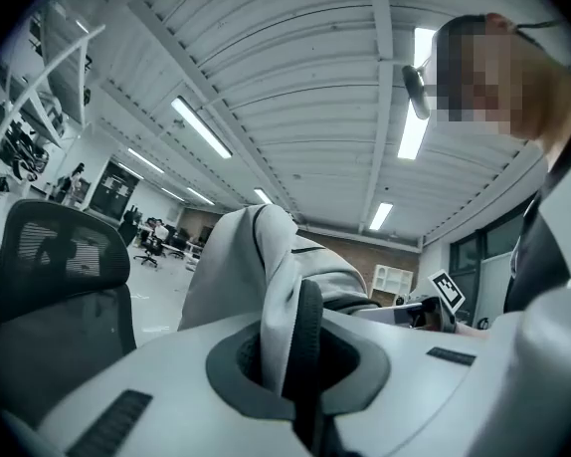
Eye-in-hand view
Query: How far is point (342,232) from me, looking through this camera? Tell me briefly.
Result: Roughly 4.21 metres from the viewpoint.
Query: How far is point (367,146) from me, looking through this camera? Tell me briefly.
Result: Roughly 1.73 metres from the viewpoint.
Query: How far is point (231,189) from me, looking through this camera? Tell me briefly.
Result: Roughly 4.52 metres from the viewpoint.
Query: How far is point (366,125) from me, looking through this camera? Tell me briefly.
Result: Roughly 1.46 metres from the viewpoint.
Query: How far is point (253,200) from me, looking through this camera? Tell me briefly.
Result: Roughly 4.96 metres from the viewpoint.
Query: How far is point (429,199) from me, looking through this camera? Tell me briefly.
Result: Roughly 2.02 metres from the viewpoint.
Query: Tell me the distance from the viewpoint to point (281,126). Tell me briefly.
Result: About 1.91 metres.
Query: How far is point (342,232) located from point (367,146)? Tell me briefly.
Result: Roughly 2.83 metres.
